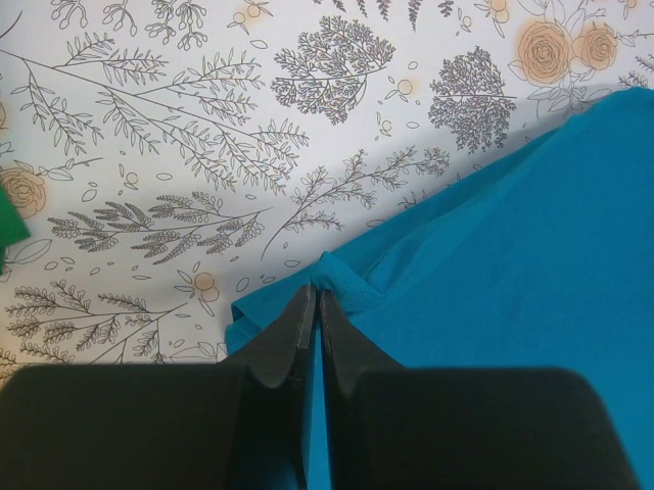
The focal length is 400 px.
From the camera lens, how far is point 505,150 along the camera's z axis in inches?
10.01

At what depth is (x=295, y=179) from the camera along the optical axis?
0.230 meters

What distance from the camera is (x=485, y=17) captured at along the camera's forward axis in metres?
0.244

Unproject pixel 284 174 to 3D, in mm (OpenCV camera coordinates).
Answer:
(-20, -43, 228)

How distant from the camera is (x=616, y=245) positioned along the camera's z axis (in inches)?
10.76

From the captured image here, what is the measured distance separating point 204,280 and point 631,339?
0.298 metres

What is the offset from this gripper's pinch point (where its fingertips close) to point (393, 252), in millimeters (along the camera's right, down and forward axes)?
(37, -16, 40)

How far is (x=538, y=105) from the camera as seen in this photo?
25.6cm

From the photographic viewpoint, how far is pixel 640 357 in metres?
0.287

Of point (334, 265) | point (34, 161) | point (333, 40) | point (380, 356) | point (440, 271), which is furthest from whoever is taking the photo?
point (440, 271)

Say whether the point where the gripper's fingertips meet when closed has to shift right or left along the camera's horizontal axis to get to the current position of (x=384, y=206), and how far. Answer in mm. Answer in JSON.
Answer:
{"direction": "right", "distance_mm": 41}

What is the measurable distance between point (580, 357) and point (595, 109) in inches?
6.61

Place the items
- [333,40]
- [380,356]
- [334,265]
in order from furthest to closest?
[333,40] > [334,265] > [380,356]

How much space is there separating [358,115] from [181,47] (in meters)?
0.103

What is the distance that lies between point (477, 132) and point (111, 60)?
21.3 centimetres

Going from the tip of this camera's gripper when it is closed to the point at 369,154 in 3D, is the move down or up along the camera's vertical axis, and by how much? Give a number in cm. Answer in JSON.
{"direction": "up", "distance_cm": 7.4}

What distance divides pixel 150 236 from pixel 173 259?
0.017 meters

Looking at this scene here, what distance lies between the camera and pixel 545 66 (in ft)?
0.835

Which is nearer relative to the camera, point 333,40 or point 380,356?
point 380,356

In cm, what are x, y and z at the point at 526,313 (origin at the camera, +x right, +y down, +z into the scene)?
(13.8, 4.3, 26.5)

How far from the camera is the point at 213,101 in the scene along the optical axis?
0.217 meters

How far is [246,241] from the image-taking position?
22.8 cm

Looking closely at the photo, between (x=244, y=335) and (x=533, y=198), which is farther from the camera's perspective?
(x=533, y=198)

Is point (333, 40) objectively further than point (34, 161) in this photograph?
Yes

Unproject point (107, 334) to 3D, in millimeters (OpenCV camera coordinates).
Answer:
(-115, 47, 217)

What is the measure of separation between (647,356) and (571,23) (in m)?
0.239

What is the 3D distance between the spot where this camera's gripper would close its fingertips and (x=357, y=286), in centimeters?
1.8
